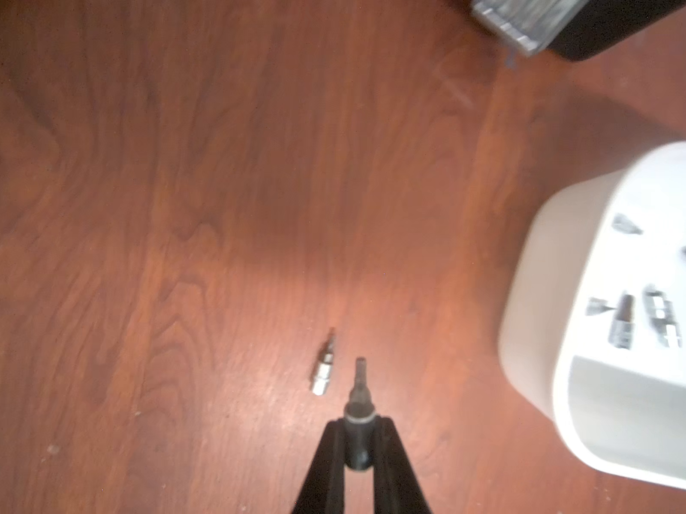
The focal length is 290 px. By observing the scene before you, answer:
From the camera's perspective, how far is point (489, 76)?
0.20 meters

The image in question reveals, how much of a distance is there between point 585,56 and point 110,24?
0.927 ft

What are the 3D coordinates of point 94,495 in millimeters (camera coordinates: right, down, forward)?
(-147, 133, 177)

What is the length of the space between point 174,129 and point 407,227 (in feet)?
0.49

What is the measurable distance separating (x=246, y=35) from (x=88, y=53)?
0.08 metres

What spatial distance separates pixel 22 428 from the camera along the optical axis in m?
0.17

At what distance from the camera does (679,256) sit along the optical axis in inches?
8.74

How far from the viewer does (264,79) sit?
0.579 feet

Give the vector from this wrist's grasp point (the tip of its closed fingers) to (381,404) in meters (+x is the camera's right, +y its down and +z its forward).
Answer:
(0.021, 0.044, 0.103)

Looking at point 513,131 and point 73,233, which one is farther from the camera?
point 513,131

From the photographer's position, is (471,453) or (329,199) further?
(471,453)

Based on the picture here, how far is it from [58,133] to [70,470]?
7.03 inches

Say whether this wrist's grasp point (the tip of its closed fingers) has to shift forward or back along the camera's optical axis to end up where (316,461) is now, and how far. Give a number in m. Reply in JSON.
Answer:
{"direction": "back", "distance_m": 0.021}

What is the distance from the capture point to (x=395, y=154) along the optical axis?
0.622ft

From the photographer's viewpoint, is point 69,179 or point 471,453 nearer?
point 69,179

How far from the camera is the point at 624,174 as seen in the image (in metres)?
0.13

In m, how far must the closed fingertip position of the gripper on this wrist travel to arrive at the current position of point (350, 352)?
0.10

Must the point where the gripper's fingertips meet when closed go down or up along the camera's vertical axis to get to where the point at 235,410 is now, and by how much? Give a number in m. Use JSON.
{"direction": "down", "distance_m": 0.038}

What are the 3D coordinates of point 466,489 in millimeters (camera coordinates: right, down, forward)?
(95, 167, 210)

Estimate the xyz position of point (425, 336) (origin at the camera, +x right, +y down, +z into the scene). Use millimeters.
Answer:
(59, 53, 199)

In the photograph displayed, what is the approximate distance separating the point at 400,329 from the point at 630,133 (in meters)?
0.23

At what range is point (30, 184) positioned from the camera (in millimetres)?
164

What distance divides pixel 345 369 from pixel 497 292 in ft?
0.40

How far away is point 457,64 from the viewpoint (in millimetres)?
192

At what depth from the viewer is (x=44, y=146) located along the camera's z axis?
0.16 metres
